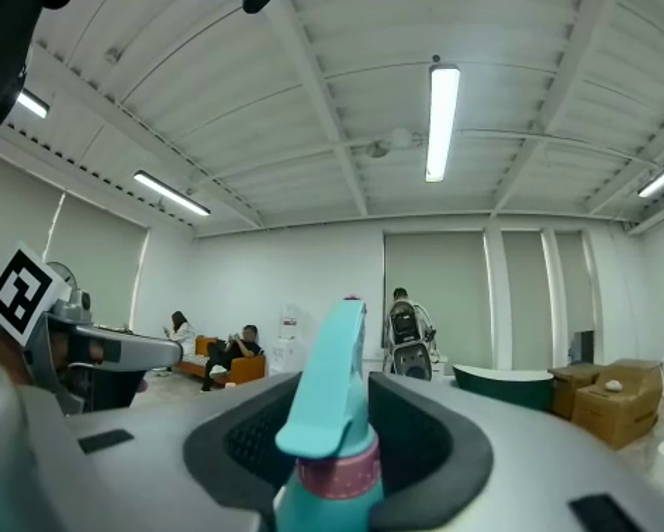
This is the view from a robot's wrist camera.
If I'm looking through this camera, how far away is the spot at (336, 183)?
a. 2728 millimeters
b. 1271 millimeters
a

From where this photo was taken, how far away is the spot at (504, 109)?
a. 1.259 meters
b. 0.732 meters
a

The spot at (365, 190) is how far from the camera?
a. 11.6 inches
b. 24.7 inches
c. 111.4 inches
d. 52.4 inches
c

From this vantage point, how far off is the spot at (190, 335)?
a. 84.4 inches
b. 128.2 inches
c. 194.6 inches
b

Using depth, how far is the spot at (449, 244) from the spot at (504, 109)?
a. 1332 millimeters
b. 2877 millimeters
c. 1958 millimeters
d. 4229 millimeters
c

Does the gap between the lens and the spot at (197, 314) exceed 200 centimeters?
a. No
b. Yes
b

